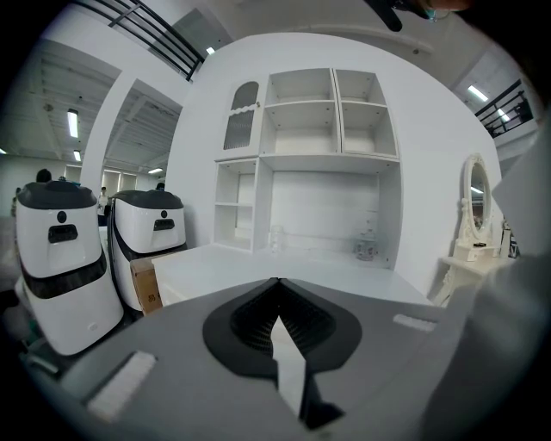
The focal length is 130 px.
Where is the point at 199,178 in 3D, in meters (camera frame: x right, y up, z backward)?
(-0.709, 0.356, -1.048)

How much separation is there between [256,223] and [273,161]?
1.139 feet

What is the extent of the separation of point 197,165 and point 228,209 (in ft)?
2.118

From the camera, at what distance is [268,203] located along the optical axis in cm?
80.5

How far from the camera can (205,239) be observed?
1.051m

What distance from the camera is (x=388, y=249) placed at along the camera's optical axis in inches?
20.45

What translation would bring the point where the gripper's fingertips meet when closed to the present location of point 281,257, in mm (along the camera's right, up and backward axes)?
(10, -142, -518)

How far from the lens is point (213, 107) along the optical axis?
39.06 inches

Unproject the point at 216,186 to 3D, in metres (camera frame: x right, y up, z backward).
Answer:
(-0.354, 0.183, -0.701)

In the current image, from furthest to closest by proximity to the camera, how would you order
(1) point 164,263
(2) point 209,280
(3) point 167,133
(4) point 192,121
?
(3) point 167,133 → (4) point 192,121 → (1) point 164,263 → (2) point 209,280

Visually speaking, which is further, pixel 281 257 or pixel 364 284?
pixel 281 257

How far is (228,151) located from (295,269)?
696mm

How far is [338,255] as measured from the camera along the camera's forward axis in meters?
0.668

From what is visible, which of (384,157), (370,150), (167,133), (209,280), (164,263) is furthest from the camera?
(167,133)

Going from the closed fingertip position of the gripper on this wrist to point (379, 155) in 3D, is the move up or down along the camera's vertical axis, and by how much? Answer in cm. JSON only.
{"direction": "up", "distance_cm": 32.9}

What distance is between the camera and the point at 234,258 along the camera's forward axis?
0.562 metres

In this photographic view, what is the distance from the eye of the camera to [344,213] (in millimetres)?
731

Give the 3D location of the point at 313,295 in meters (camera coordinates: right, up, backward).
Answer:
(0.021, -0.045, -0.068)

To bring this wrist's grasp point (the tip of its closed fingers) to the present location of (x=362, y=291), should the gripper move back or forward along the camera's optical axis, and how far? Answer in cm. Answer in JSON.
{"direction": "forward", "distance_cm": 22.6}

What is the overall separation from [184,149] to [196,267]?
1.349 metres

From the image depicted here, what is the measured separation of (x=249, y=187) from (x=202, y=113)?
3.571 ft

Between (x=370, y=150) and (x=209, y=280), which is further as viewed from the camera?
(x=370, y=150)

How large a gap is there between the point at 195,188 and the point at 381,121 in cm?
148.1

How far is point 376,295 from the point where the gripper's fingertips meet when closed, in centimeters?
39.9

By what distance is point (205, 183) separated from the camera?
3.355 ft

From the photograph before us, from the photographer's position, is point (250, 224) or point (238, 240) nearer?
point (238, 240)

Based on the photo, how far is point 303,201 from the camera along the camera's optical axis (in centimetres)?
80.3
